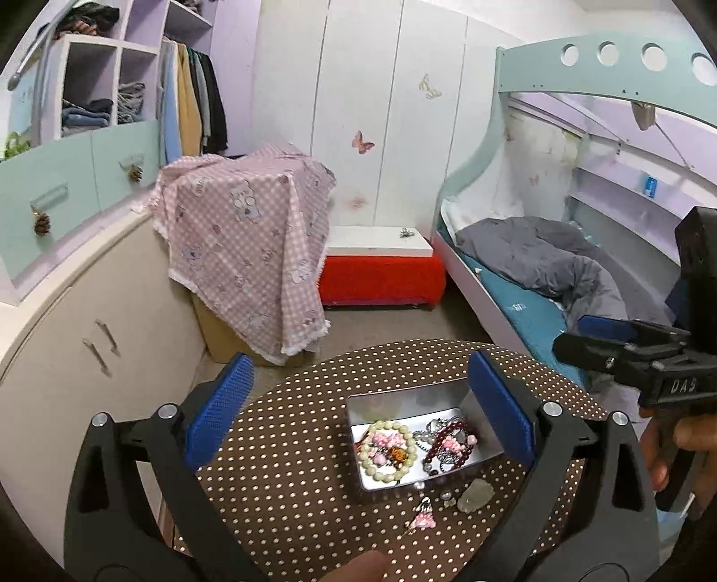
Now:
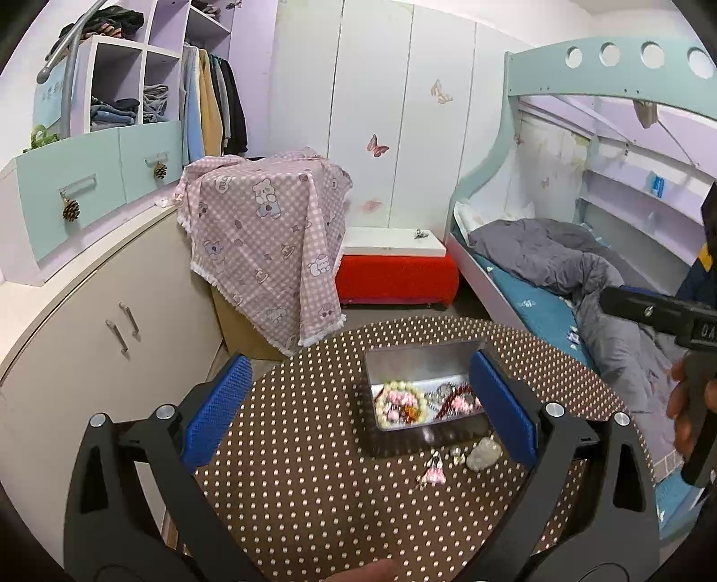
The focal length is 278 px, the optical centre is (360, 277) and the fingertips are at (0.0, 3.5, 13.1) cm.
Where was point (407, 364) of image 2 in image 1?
[393, 400]
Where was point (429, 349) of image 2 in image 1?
[415, 389]
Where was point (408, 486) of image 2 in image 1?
[397, 532]
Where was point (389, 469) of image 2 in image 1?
[376, 515]
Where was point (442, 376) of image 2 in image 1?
[432, 411]
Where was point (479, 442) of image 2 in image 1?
[471, 483]
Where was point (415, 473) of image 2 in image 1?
[403, 518]
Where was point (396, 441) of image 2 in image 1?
[384, 489]
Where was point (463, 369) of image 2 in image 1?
[455, 400]
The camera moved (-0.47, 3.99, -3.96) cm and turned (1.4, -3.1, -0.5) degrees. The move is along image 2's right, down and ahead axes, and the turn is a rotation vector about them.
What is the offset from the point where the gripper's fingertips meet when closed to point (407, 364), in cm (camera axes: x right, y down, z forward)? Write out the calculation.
In image 1: (393, 400)
Lens distortion: too large to triangulate
Depth by eye ~ 28.7 cm
Right of the camera ~ 5.1 cm
Down from the camera ~ 9.4 cm
Offset = (right, down, depth) - fingertips = (5.1, 9.4, 28.7) - (0.0, 3.5, 13.1) = (5.1, 5.9, 15.6) cm
Between the fingers? no
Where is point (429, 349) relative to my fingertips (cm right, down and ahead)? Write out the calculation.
In image 1: (415, 389)
Lens distortion: too large to triangulate
Depth by eye ~ 28.1 cm
Right of the camera ~ 7.4 cm
Down from the camera ~ 7.7 cm
Offset = (right, down, depth) - fingertips = (7.4, 7.7, 28.1) - (0.0, 3.5, 13.1) = (7.4, 4.2, 15.0) cm
Between the fingers? no
